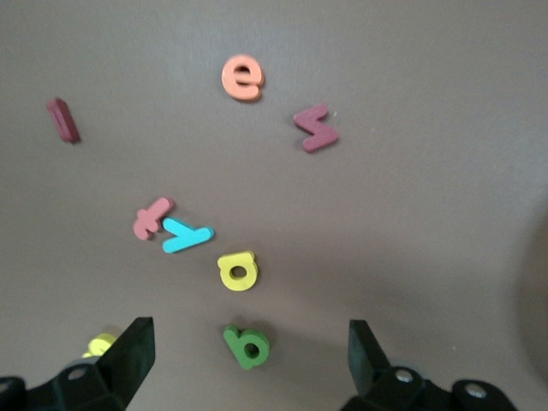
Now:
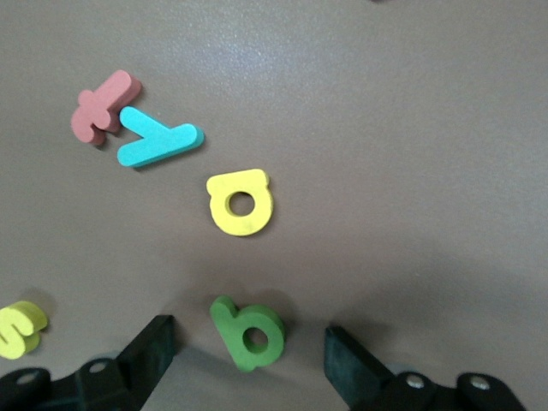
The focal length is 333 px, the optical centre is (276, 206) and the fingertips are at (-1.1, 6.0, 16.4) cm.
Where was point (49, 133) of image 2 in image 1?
[120, 234]
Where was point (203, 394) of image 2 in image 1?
[220, 385]
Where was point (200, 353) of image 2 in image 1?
[218, 360]
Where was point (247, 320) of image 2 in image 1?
[246, 339]
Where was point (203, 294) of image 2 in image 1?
[218, 325]
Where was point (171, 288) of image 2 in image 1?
[198, 322]
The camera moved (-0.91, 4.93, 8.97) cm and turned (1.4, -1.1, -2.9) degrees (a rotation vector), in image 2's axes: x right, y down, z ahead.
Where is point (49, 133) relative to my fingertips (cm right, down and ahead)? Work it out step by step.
Same point in image 1: (120, 234)
Lens distortion: small
With the camera's turn undone = (120, 234) rotated by (-1.4, 1.1, 2.9) degrees = (126, 234)
Parallax in y = 234 - 133 = 101 px
Pixels from centre = 234 - 206 = 28 px
Depth = (focal length * move down - pixels from centre * move ahead) / parallax = (333 * 4.93 - 28 * 8.97) / 101 = (1641.69 - 251.16) / 101 = 1390.53 / 101 = 13.8 cm
Right of the camera = (x - centre x) * depth / focal length = (49 - 276) * 13.8 / 333 = -9.4 cm
Down from the camera = (y - centre y) * depth / focal length = (133 - 206) * 13.8 / 333 = -3.0 cm
From the fingertips = (right, down, depth) - fingertips = (-9.4, -3.0, 13.8) - (-1.1, 6.0, 16.4) = (-8.3, -9.0, -2.6) cm
Between the fingers? no
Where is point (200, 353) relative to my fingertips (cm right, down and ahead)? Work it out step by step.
Same point in image 1: (218, 360)
Lens distortion: small
With the camera's turn undone = (218, 360) rotated by (-1.4, 1.1, 2.9) degrees = (216, 366)
Parallax in x = 216 - 200 = 16 px
Pixels from centre = 216 - 276 = -60 px
Depth = (focal length * move right - pixels from centre * move ahead) / parallax = (333 * (-0.91) - (-60) * 8.97) / 16 = (-303.03 - (-538.2)) / 16 = 235.17 / 16 = 14.7 cm
Right of the camera = (x - centre x) * depth / focal length = (200 - 276) * 14.7 / 333 = -3.4 cm
Down from the camera = (y - centre y) * depth / focal length = (353 - 206) * 14.7 / 333 = 6.5 cm
From the fingertips = (right, down, depth) - fingertips = (-3.4, 6.5, 14.7) - (-1.1, 6.0, 16.4) = (-2.3, 0.5, -1.7) cm
Between the fingers? maybe
